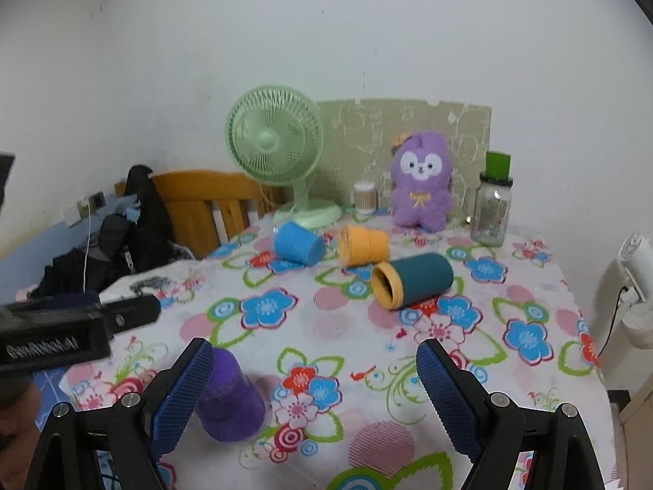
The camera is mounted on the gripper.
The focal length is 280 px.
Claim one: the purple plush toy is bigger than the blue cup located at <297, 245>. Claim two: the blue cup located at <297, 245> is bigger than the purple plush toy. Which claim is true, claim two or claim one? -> claim one
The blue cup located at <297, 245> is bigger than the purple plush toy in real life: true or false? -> false
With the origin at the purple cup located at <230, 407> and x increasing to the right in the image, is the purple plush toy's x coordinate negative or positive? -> positive
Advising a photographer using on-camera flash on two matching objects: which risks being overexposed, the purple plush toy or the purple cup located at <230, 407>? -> the purple cup
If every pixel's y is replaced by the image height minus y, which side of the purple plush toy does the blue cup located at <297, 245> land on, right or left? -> left
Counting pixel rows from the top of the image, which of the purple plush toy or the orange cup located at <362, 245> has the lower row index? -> the purple plush toy
